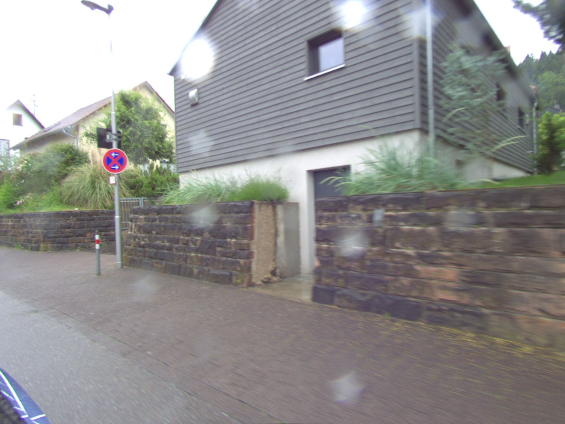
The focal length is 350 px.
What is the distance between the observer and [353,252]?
4561 millimetres

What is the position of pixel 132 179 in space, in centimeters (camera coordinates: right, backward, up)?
(-621, -1473, 132)

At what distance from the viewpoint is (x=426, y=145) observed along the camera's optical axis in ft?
15.1

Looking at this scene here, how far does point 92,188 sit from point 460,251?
14.4 meters

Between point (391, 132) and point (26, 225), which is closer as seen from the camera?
point (391, 132)

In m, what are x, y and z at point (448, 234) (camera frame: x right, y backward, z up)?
(1.81, -3.82, -0.24)

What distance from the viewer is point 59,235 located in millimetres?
13354

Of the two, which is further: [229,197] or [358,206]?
[229,197]

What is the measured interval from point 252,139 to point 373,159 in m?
3.04

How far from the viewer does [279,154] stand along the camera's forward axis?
24.0 feet

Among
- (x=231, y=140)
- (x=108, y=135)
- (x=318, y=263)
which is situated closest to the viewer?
(x=318, y=263)

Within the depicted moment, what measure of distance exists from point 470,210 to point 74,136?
24.4m

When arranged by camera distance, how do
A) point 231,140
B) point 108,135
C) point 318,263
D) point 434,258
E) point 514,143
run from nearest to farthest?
point 434,258, point 318,263, point 231,140, point 514,143, point 108,135

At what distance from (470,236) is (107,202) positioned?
13.8 metres

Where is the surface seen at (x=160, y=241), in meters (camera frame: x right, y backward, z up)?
(-2.65, -7.75, -0.62)

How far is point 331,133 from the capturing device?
6302 millimetres

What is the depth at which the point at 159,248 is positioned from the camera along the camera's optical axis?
7.85 metres

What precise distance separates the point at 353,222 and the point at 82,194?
13122mm

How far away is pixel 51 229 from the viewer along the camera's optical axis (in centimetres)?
1330

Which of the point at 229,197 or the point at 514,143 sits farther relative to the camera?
the point at 514,143

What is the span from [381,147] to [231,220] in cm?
279

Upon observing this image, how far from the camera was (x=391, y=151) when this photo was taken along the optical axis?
5.59 metres

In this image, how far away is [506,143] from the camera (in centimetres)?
973
